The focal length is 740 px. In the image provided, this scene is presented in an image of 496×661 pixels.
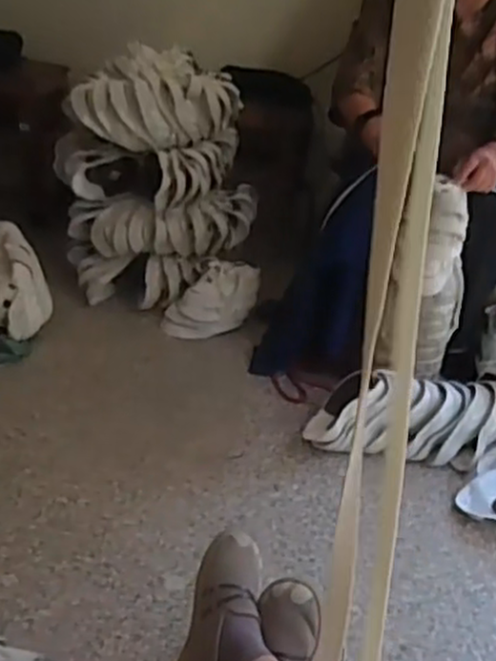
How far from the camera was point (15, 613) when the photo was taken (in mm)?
1059

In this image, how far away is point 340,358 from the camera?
1.570 m

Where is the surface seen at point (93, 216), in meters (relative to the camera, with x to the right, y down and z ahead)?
(-0.396, -0.288, 1.928)

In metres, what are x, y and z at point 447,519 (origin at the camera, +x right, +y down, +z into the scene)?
(0.365, 0.346, 1.319)

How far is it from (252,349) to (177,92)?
0.652 meters

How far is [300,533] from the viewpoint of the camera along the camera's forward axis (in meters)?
1.255

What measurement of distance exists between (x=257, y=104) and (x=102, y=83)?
445mm

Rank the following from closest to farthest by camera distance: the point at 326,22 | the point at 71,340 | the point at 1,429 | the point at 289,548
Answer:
the point at 289,548
the point at 1,429
the point at 71,340
the point at 326,22

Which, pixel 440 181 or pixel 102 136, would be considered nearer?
pixel 440 181

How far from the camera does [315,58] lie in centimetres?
240.4

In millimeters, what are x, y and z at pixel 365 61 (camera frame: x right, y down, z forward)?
(266, -601, 1732)

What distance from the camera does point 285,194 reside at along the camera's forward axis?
210.8 cm

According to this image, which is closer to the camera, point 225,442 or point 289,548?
point 289,548

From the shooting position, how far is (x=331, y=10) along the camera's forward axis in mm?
2330

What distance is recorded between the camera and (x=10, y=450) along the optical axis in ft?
4.550

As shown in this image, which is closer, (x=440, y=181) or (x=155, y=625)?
(x=155, y=625)

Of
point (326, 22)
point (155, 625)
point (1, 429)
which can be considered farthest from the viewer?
point (326, 22)

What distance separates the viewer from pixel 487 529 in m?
1.309

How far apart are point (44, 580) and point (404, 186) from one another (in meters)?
0.978

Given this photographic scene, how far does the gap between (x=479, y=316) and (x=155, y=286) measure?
0.811 m

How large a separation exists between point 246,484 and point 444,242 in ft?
1.990

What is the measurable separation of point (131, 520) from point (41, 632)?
262 millimetres

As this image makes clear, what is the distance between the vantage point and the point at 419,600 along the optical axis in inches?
45.10
